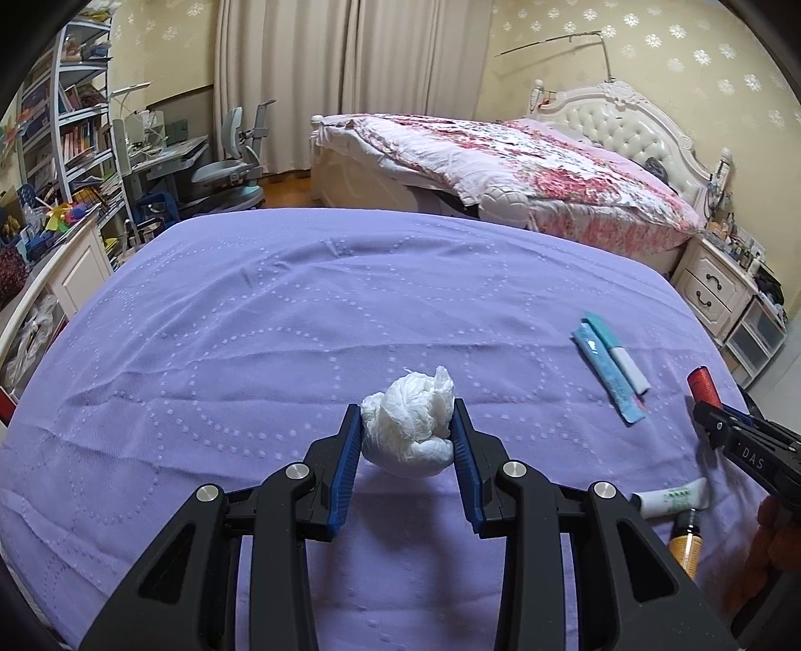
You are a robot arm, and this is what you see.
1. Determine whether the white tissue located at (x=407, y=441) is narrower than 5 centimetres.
Yes.
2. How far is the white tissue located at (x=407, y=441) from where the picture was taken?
Depth: 9.7 centimetres.
